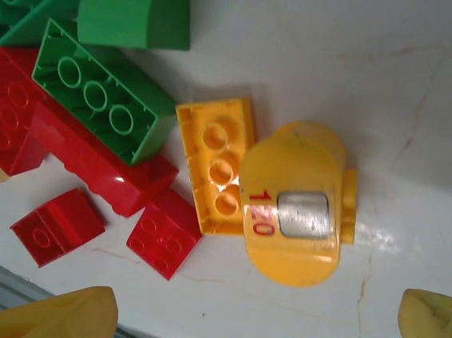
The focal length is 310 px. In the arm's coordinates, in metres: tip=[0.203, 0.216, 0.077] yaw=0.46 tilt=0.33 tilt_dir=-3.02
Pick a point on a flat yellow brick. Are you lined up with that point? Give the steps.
Flat yellow brick: at (217, 163)
Where the gripper would land: (283, 249)
Gap right in the picture ~ -0.039 m
Gap up in the picture ~ 0.025 m
Picture right, in the arm's axes = (cos(yaw), sin(yaw)) = (cos(0.46), sin(0.46)) = (0.896, 0.444)
Picture up, in the arm's axes = (-sin(yaw), cos(yaw)) = (-0.444, 0.896)
Move = gap right * picture right + gap up * picture up = -0.039 * (0.896, 0.444) + 0.025 * (-0.444, 0.896) = (-0.046, 0.005) m
Target = tip + move = (0.203, 0.216) + (-0.046, 0.005) = (0.157, 0.221) m
Distance to move = sqrt((-0.046)**2 + 0.005**2) = 0.046 m
Lined up (within 0.02 m)? 0.046 >= 0.02, so no
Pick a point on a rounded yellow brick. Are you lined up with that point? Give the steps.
Rounded yellow brick: at (294, 214)
Where the gripper would land: (283, 249)
Gap right in the picture ~ 0.004 m
Gap up in the picture ~ 0.016 m
Picture right, in the arm's axes = (cos(yaw), sin(yaw)) = (cos(0.46), sin(0.46)) = (0.896, 0.444)
Picture up, in the arm's axes = (-sin(yaw), cos(yaw)) = (-0.444, 0.896)
Move = gap right * picture right + gap up * picture up = 0.004 * (0.896, 0.444) + 0.016 * (-0.444, 0.896) = (-0.004, 0.016) m
Target = tip + move = (0.203, 0.216) + (-0.004, 0.016) = (0.199, 0.232) m
Distance to move = sqrt((-0.004)**2 + 0.016**2) = 0.016 m
Lined up (within 0.02 m)? 0.016 < 0.02, so yes
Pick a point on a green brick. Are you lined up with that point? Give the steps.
Green brick: at (100, 96)
Where the gripper would land: (283, 249)
Gap right in the picture ~ -0.092 m
Gap up in the picture ~ 0.056 m
Picture right, in the arm's axes = (cos(yaw), sin(yaw)) = (cos(0.46), sin(0.46)) = (0.896, 0.444)
Picture up, in the arm's axes = (-sin(yaw), cos(yaw)) = (-0.444, 0.896)
Move = gap right * picture right + gap up * picture up = -0.092 * (0.896, 0.444) + 0.056 * (-0.444, 0.896) = (-0.107, 0.009) m
Target = tip + move = (0.203, 0.216) + (-0.107, 0.009) = (0.096, 0.225) m
Distance to move = sqrt((-0.107)**2 + 0.009**2) = 0.107 m
Lined up (within 0.02 m)? 0.107 >= 0.02, so no
